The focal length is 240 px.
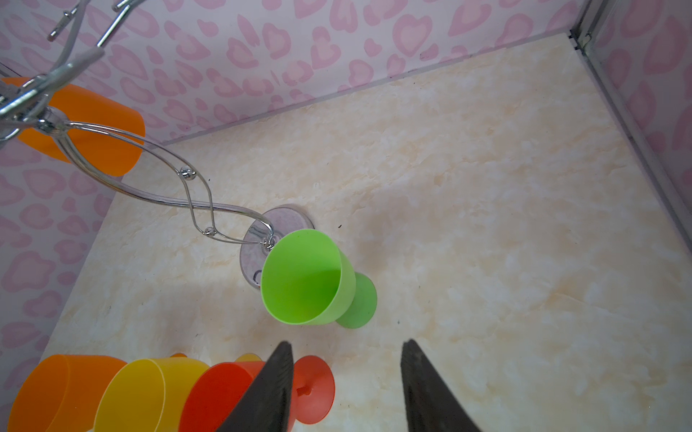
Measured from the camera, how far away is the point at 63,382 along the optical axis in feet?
0.91

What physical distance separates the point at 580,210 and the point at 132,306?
79.7 cm

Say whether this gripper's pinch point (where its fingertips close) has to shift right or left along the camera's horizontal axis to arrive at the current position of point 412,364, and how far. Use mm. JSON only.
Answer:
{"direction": "right", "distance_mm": 23}

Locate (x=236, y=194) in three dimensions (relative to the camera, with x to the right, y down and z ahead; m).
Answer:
(-0.237, -0.048, 0.535)

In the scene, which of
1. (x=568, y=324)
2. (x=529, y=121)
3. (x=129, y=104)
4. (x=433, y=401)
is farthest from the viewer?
(x=129, y=104)

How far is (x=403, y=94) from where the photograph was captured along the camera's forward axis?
0.49m

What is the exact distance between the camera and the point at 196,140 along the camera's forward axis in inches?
26.29

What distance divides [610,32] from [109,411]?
0.85m

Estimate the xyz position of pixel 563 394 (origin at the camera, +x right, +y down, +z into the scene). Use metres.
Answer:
(0.232, 0.175, 0.255)

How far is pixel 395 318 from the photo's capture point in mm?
335

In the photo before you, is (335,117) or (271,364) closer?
(271,364)

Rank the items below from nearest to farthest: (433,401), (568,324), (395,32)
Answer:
(433,401)
(568,324)
(395,32)

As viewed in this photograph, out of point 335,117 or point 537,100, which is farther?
point 335,117

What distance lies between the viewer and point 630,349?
252 mm

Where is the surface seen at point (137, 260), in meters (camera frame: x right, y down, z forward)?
(-0.477, 0.092, 0.557)

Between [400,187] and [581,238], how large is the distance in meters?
0.24

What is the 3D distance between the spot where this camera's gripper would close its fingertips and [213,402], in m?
0.19

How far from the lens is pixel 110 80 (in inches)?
22.94

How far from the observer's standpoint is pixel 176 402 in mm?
224

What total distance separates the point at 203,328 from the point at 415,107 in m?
0.55

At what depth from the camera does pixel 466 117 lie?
0.42 meters

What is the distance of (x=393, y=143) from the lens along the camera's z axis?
450 mm

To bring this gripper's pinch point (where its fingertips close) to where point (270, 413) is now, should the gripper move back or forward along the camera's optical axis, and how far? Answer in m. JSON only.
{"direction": "back", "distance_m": 0.026}

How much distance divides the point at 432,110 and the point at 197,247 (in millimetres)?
539

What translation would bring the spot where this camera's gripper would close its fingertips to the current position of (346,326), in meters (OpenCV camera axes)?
(0.004, 0.097, 0.256)

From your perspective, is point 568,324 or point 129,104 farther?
point 129,104

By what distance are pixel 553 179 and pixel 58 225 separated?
109.8cm
